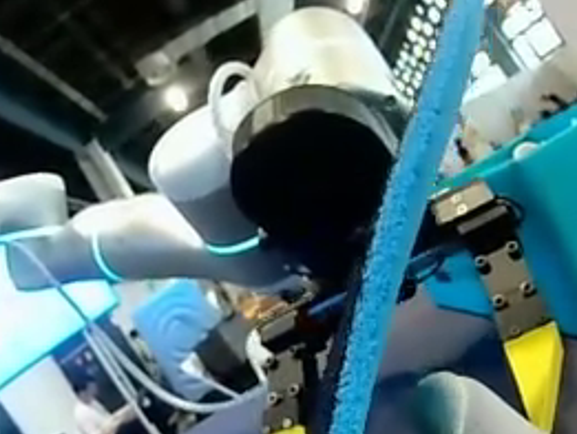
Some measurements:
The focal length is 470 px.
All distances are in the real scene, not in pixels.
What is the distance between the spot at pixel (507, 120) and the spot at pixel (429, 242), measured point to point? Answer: 7.31m.
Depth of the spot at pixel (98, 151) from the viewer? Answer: 7.03m.
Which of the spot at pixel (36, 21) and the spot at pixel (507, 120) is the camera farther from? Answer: The spot at pixel (507, 120).
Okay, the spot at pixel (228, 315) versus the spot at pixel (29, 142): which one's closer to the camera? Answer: The spot at pixel (228, 315).
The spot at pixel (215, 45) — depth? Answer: 7.02m.
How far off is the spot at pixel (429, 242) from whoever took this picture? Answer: 0.20m.
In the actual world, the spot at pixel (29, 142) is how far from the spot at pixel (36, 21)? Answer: 2.05m.
